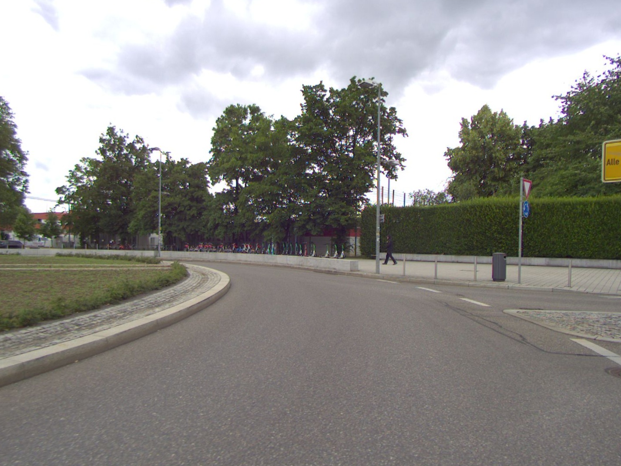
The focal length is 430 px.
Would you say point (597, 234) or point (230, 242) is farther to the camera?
point (230, 242)

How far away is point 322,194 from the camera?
35.8m

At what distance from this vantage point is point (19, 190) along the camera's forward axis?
5498cm

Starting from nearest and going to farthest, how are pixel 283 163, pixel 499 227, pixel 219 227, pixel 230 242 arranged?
pixel 499 227
pixel 283 163
pixel 219 227
pixel 230 242

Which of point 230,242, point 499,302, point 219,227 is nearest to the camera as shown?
point 499,302

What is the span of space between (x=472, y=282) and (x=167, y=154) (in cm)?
4371

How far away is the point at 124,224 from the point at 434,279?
165 ft

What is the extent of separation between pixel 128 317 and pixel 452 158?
137ft

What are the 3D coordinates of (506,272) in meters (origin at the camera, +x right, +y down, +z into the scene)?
(8.37, 1.65, 19.28)

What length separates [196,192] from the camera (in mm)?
46662

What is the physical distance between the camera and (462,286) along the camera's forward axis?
14787mm

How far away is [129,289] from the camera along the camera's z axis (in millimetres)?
8550

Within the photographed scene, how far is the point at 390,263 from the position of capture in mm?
24468

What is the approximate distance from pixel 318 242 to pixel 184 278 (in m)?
32.7

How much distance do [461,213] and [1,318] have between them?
28097 millimetres

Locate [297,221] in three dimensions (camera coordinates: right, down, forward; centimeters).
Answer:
(-115, -96, 3639)

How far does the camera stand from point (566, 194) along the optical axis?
2679 centimetres

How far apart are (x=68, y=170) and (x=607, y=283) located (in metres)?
64.5

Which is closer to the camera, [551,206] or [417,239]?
[551,206]

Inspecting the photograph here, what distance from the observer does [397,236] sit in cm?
3227

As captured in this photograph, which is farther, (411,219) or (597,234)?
(411,219)

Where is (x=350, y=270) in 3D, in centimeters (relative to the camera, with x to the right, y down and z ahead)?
(181, 167, 2017)

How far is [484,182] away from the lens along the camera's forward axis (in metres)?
41.6
